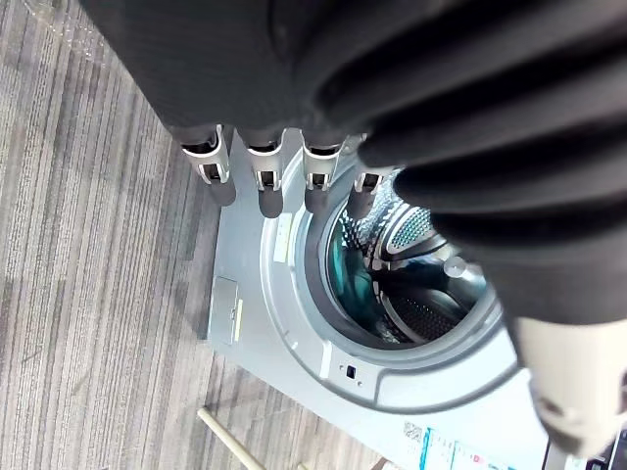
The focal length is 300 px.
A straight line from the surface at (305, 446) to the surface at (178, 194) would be 98 cm long.
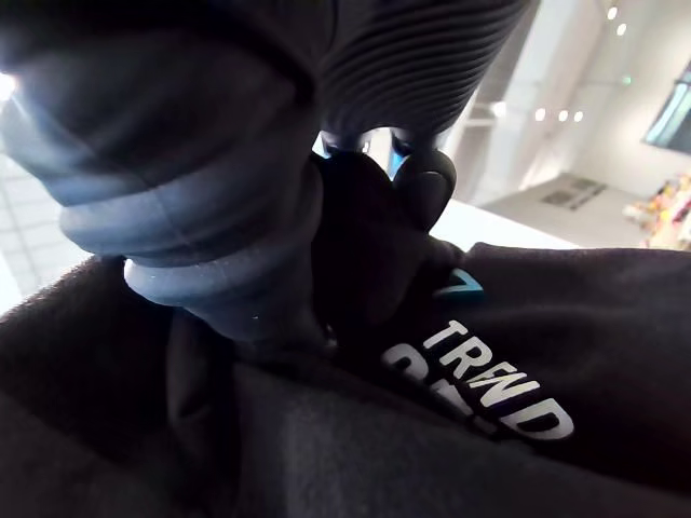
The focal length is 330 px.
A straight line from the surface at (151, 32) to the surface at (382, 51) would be 5 cm long.
